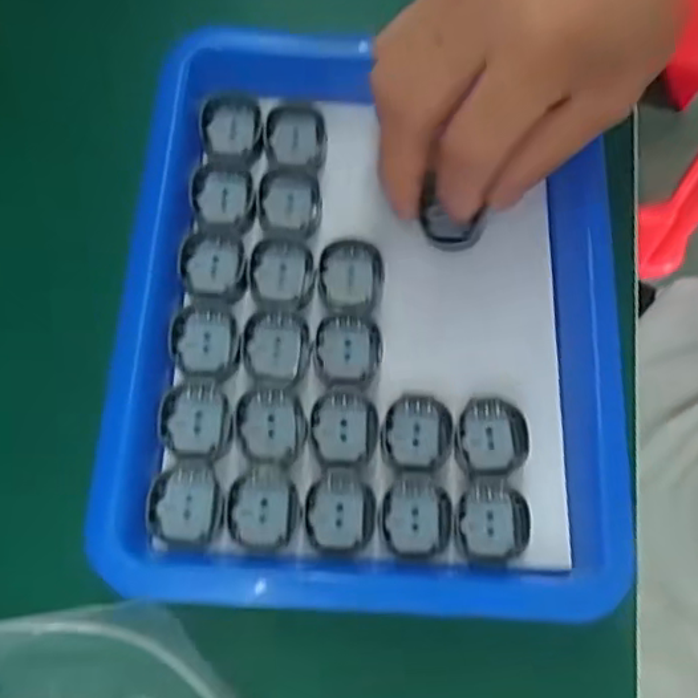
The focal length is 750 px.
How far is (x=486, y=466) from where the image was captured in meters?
0.26

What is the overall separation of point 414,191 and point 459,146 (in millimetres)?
38

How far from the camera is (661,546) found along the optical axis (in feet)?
1.15

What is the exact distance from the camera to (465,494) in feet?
0.85

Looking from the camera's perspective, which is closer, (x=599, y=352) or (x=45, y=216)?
(x=599, y=352)

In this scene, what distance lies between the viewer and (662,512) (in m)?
0.36

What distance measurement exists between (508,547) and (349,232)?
13.1 centimetres

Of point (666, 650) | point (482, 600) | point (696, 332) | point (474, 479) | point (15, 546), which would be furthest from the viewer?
point (15, 546)

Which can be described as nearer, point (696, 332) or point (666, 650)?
point (666, 650)

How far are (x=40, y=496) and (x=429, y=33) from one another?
1.516 feet

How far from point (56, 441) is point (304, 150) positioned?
373mm

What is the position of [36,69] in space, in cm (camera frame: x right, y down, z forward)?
(-20.2, -18.0, 48.3)

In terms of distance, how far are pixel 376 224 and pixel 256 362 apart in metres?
0.07

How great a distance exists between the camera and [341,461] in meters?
0.26

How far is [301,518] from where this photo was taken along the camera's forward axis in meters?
0.25

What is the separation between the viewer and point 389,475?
26.0cm

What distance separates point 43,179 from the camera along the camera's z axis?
0.53 meters

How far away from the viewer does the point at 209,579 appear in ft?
0.76

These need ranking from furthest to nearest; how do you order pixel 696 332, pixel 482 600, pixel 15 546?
pixel 15 546
pixel 696 332
pixel 482 600

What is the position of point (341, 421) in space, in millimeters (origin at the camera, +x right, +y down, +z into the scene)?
(-3, 26, 265)

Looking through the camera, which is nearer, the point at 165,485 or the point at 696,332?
the point at 165,485

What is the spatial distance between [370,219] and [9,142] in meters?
0.33

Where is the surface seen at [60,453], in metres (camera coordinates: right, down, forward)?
(-0.223, 0.080, 0.577)
